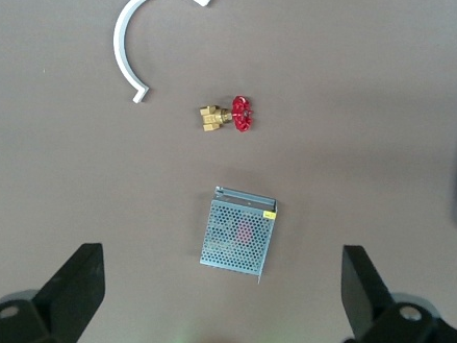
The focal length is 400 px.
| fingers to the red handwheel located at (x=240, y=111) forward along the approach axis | 415 mm |
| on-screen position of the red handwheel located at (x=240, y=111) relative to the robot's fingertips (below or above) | above |
